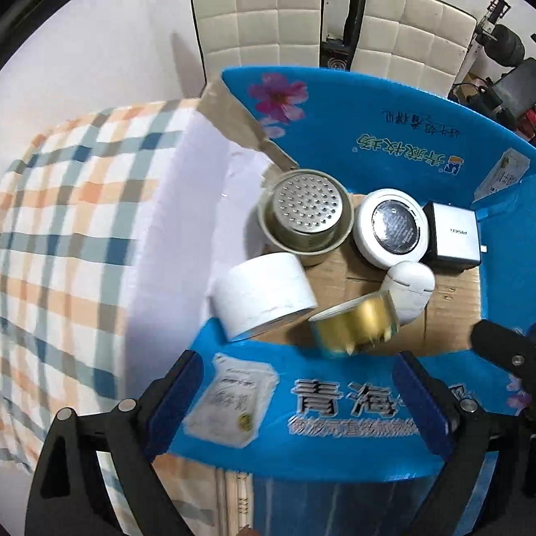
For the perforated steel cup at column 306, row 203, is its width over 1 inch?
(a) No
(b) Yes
b
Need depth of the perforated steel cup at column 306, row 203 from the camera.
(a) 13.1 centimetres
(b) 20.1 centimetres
b
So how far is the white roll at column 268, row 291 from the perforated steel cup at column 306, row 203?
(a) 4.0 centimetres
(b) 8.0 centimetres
b
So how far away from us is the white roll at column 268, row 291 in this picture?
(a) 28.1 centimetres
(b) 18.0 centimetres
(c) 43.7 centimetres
b
